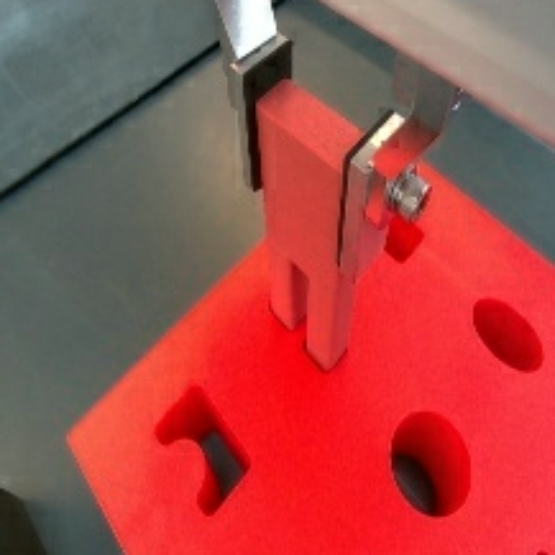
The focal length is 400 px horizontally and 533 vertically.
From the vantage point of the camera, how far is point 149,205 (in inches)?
12.16

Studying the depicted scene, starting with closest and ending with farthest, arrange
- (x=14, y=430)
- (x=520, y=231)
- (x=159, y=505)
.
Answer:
(x=159, y=505)
(x=14, y=430)
(x=520, y=231)

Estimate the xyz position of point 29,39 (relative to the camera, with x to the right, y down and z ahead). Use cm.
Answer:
(-19.5, -14.0, 32.1)

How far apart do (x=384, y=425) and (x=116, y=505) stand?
4.70 inches

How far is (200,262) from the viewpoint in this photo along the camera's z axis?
284 millimetres

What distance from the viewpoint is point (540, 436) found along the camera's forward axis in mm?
174

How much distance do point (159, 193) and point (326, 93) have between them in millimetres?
163

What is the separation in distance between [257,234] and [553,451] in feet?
0.662

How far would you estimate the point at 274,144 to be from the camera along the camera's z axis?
133 millimetres

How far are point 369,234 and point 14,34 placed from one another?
0.329 meters

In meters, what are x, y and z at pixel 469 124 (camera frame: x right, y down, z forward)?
(0.167, -0.100, 0.342)

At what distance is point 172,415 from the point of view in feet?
0.619

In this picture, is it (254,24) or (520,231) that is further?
(520,231)

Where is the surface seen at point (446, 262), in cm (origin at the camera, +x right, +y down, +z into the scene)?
(9.3, -0.6, 21.8)

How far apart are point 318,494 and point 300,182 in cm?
10.0

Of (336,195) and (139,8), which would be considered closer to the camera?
(336,195)

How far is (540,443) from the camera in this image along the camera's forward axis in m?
0.173

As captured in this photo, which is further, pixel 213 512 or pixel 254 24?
pixel 213 512

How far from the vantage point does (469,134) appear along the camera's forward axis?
0.336 meters

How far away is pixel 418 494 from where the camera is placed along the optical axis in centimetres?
21.0

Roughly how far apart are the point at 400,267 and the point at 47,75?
0.978 ft

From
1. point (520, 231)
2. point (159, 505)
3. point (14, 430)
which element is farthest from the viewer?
point (520, 231)

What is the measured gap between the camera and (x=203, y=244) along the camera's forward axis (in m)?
0.291
